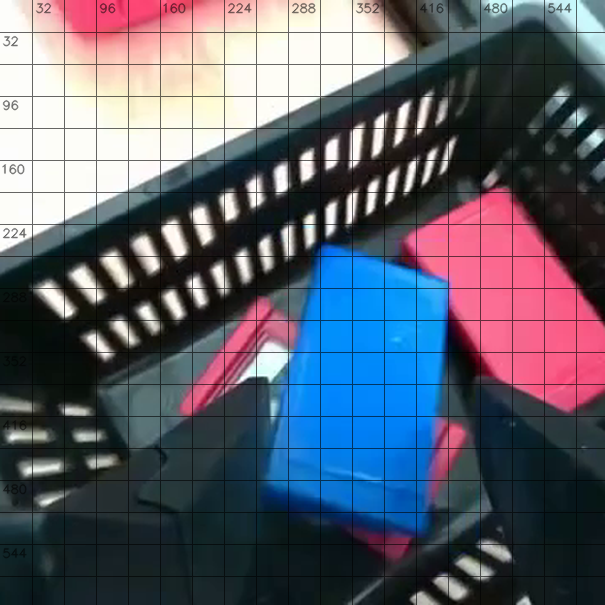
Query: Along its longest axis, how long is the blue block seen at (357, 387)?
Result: About 0.053 meters, I think.
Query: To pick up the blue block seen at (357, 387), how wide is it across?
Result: About 0.031 meters.
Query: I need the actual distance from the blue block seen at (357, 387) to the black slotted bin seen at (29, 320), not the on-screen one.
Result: It comes to 0.066 meters.
